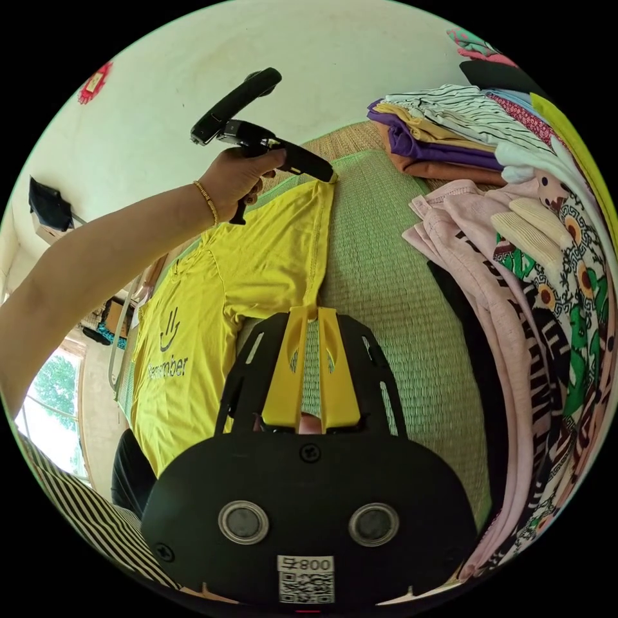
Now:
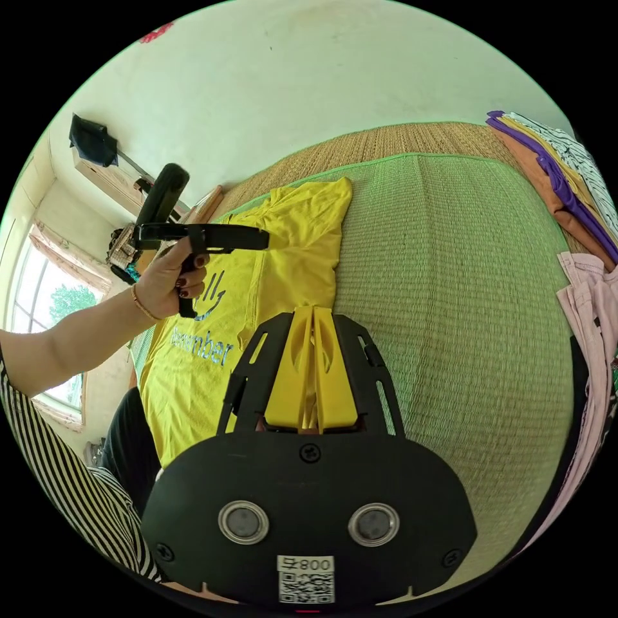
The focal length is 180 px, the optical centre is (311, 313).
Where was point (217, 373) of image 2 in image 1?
[181, 382]
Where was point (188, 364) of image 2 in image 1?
[162, 386]
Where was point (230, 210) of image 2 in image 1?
[177, 256]
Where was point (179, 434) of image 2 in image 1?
[164, 442]
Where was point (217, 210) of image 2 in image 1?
[168, 257]
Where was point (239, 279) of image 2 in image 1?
[187, 310]
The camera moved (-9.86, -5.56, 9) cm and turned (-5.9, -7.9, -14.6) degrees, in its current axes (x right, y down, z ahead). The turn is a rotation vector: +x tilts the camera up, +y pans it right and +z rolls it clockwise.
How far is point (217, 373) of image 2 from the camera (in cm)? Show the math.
Same point in image 1: (181, 382)
Lens distortion: too large to triangulate
Depth ≈ 26.3 cm
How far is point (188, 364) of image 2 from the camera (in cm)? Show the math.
Same point in image 1: (162, 386)
Lens distortion: too large to triangulate
Depth ≈ 32.1 cm
